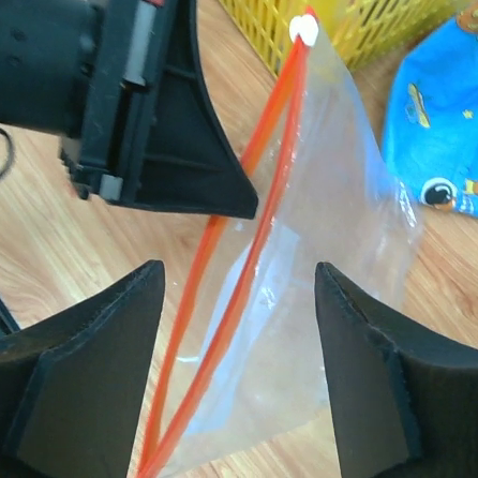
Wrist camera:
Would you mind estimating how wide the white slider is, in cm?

1.7 centimetres.

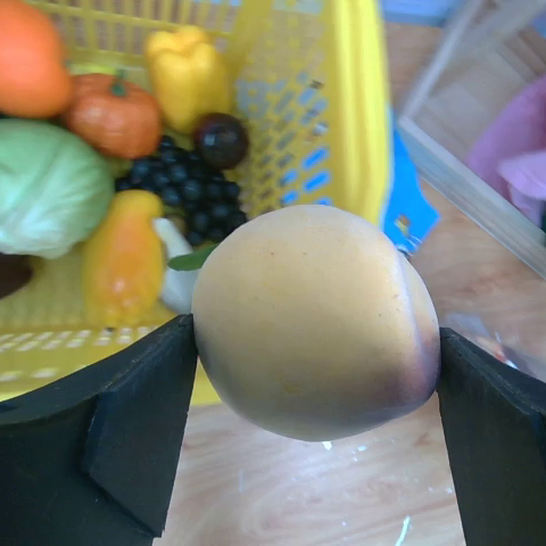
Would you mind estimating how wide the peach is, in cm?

7.3 centimetres.

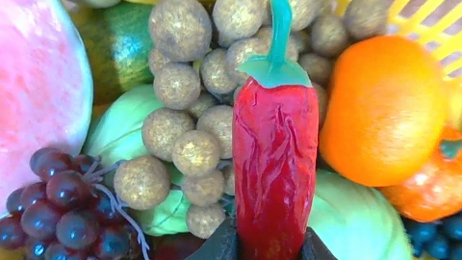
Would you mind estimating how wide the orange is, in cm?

5.8 centimetres.

